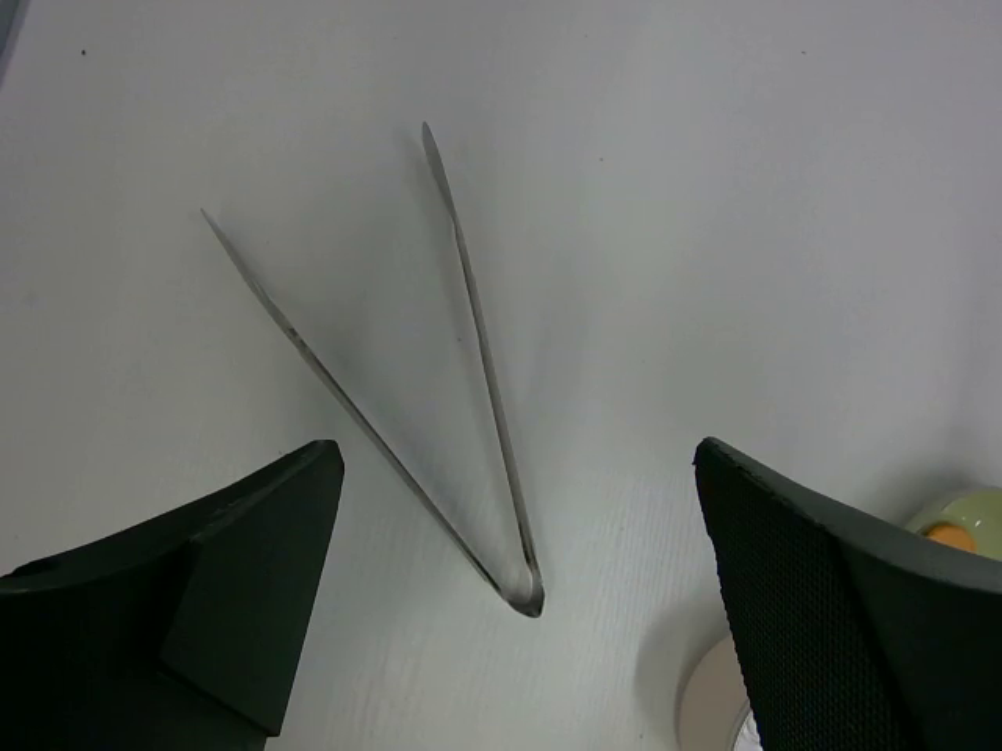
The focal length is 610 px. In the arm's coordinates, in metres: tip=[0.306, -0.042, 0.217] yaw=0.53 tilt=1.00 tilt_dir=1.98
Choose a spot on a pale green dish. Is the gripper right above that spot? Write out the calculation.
Pale green dish: at (976, 509)
Spot straight below the gripper: (450, 452)
Gap right in the image ≈ 0.337 m
Gap up in the image ≈ -0.038 m
Image right, in the arm's axes = (cos(yaw), sin(yaw)) = (cos(0.53), sin(0.53)) = (0.863, 0.506)
Image up, in the arm's axes = (-sin(yaw), cos(yaw)) = (-0.506, 0.863)
Move = gap right × image right + gap up × image up = 0.337 × (0.863, 0.506) + (-0.038) × (-0.506, 0.863) = (0.310, 0.138) m
Goal = tip + move = (0.306, -0.042) + (0.310, 0.138) = (0.616, 0.096) m
Distance to move = √(0.310² + 0.138²) = 0.339 m
Lined up (within 0.02 m)? 0.339 ≥ 0.02, so no
